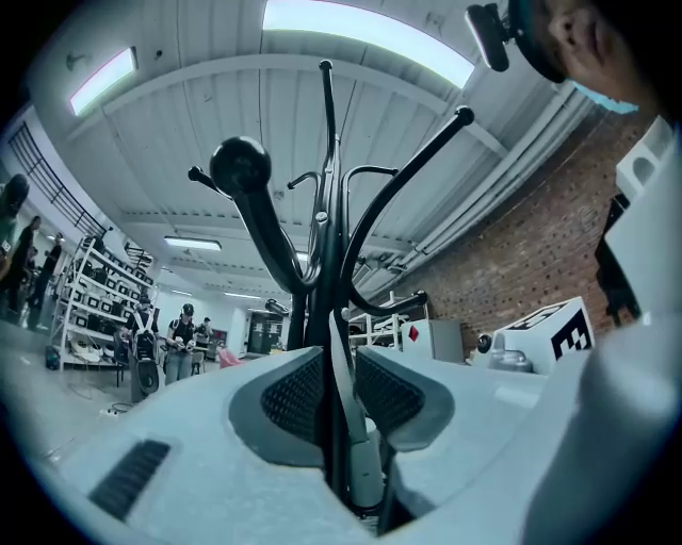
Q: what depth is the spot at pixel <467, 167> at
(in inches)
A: The spot at pixel <467, 167> sits about 53.6 inches away.
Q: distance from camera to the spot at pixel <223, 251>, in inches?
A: The depth is 118.0 inches.
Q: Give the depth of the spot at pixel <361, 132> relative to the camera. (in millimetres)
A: 1189 millimetres or so.
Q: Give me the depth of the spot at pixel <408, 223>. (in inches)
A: It's about 90.0 inches away.
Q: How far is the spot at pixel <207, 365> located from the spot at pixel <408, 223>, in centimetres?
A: About 693.3 centimetres.
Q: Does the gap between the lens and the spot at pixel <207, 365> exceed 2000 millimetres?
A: yes
